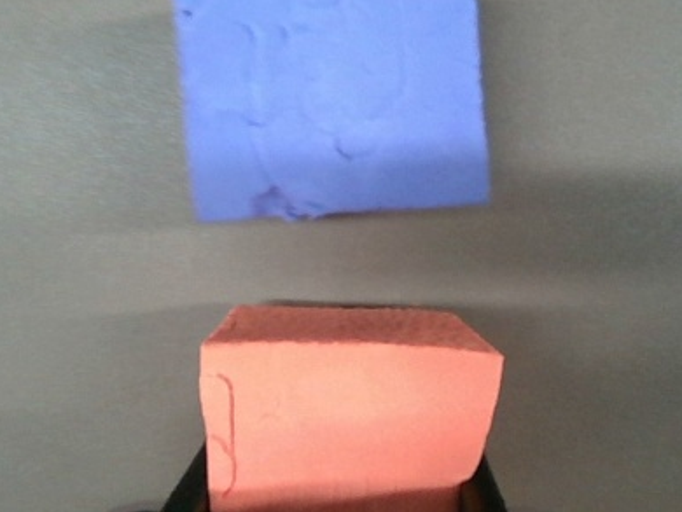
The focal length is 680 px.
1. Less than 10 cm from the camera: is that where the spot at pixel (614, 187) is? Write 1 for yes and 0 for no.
0
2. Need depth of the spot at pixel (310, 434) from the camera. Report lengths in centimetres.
Approx. 13.4 cm
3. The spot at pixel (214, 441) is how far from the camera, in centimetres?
Approx. 13.3 cm
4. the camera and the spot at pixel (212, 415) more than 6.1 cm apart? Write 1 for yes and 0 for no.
1
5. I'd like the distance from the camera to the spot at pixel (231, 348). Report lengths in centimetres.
Approx. 13.2 cm
